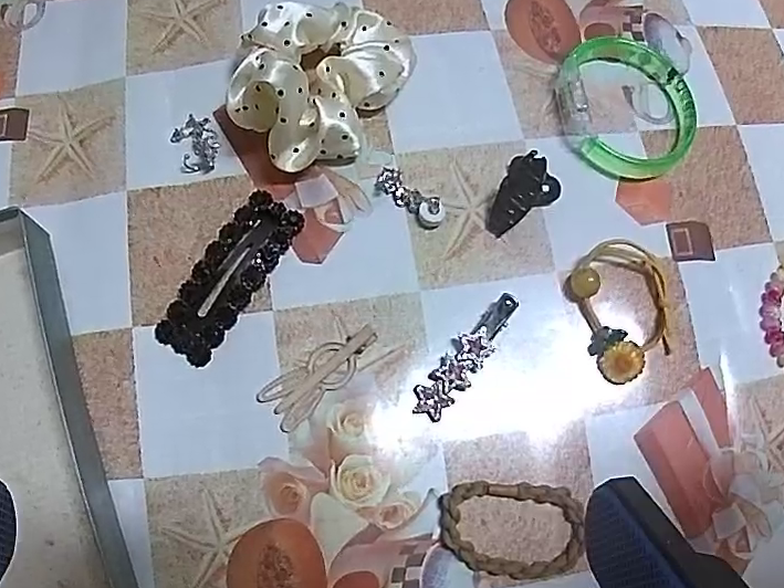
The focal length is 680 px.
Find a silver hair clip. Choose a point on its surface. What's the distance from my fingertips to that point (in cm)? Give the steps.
Where the fingertips would meet: at (294, 460), depth: about 13.1 cm
Silver hair clip: at (469, 354), depth: about 28.7 cm
Ahead = object depth - fingertip depth = 28.7 - 13.1 = 15.6 cm
Right of the fingertips: about 7.5 cm
Down from the fingertips: about -0.4 cm
Total distance = sqrt(ahead^2 + right^2 + down^2) = sqrt(15.6^2 + 7.5^2 + (-0.4)^2) = 17.3 cm
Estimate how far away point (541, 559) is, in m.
0.260
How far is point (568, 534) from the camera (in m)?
0.261
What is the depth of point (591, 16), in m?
0.332
